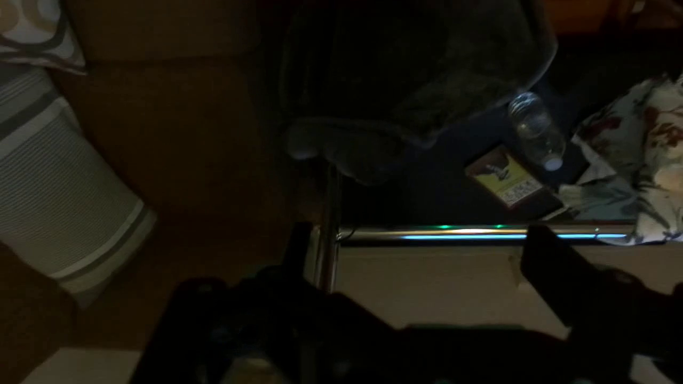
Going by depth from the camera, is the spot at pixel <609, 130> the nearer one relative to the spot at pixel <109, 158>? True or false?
true

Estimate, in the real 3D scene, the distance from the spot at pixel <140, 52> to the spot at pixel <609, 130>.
730 millimetres

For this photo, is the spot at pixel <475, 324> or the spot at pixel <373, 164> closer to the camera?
the spot at pixel <373, 164>

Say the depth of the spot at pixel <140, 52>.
664 millimetres

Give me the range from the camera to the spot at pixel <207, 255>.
1041 millimetres

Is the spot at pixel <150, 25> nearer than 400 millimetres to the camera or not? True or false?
false

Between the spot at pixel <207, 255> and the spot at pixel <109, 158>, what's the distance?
337 millimetres

